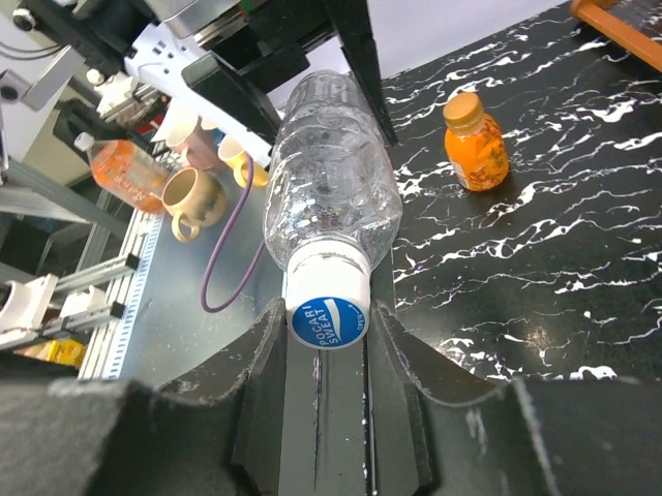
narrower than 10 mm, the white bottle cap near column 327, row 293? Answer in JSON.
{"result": false}
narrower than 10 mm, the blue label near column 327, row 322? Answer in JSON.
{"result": false}
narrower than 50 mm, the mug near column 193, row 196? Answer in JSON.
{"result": false}
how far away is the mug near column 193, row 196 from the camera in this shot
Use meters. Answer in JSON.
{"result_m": 0.686}
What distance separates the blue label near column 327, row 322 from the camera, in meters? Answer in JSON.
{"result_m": 0.135}
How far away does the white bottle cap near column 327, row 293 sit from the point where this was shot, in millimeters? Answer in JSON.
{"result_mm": 129}
